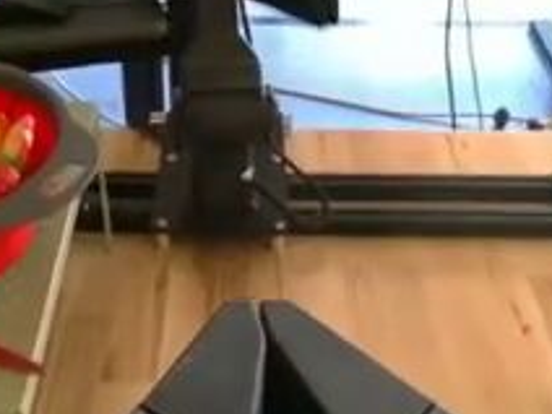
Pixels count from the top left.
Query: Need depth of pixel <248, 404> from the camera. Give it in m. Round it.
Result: 0.07 metres from the camera.
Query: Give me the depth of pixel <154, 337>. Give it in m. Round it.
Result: Somewhere near 0.68 metres.
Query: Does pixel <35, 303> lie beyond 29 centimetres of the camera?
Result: yes
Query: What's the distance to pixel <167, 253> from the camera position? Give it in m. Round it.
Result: Estimated at 0.77 metres.
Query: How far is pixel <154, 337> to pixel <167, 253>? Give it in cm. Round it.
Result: Around 10 centimetres, point to point.
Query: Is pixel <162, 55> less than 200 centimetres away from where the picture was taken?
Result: yes
